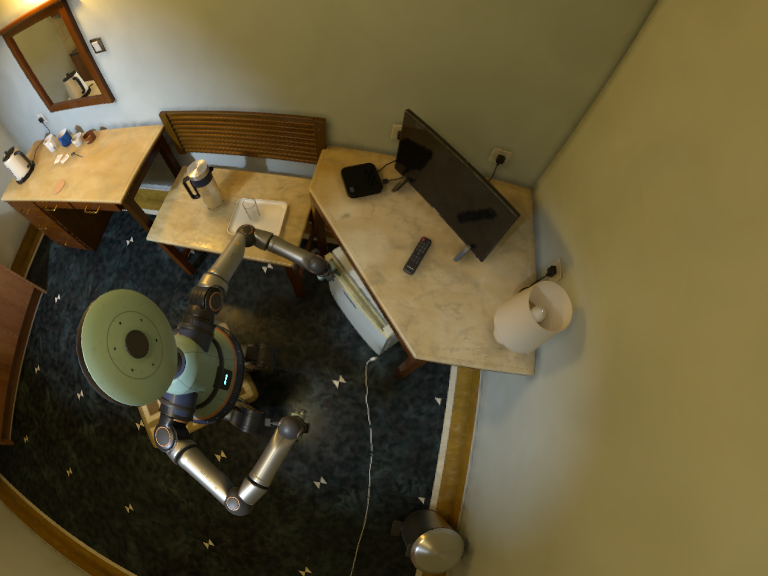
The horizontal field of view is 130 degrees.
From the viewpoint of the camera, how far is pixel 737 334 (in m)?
0.367

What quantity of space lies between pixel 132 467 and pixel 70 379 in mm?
787

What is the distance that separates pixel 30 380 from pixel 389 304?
2773 millimetres

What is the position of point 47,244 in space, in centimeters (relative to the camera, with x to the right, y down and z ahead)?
(-288.9, -37.4, 184.8)

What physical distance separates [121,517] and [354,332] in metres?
1.967

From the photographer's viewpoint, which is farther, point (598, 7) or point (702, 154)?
point (598, 7)

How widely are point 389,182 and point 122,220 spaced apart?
82.47 inches

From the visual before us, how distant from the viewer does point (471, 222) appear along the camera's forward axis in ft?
3.820

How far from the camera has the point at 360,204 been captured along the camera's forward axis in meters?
1.349

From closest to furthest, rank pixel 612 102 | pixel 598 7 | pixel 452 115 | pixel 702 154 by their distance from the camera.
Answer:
pixel 702 154 → pixel 598 7 → pixel 612 102 → pixel 452 115

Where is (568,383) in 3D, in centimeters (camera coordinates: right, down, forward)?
(58.6, 30.4, 93.3)

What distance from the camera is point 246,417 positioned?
1278 mm

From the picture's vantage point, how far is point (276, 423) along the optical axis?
93.4 centimetres

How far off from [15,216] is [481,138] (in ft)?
11.635

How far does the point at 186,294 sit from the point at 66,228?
1060mm

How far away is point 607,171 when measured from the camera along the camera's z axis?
87.3 cm

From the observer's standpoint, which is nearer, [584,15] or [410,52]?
[584,15]

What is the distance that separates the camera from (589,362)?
2.789ft

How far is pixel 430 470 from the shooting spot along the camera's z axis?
1641mm

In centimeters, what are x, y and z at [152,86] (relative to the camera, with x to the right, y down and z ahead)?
(-109.2, -95.1, 112.7)

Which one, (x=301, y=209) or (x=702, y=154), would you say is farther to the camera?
(x=301, y=209)

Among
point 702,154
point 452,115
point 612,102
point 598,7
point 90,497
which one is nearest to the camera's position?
point 702,154

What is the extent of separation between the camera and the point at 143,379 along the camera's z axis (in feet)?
2.029
